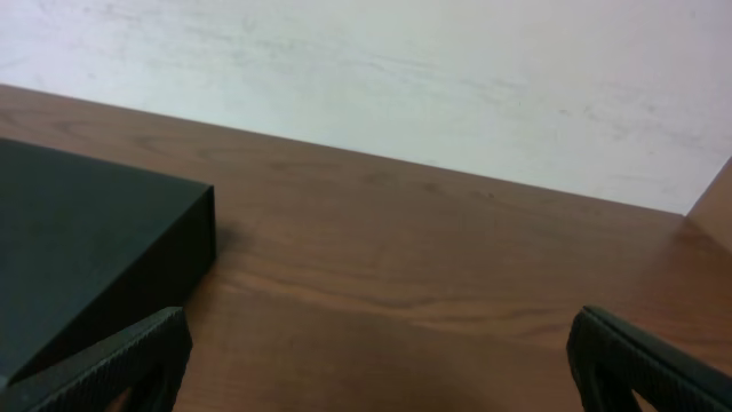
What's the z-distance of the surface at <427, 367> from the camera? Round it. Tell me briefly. Estimated at 29 centimeters.
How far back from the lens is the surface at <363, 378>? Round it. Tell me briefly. 27 centimeters from the camera.
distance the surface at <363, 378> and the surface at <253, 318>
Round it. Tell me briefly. Looks like 10 centimeters.
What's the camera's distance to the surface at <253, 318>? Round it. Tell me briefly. 30 centimeters, roughly.
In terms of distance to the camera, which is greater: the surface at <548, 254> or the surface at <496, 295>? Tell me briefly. the surface at <548, 254>
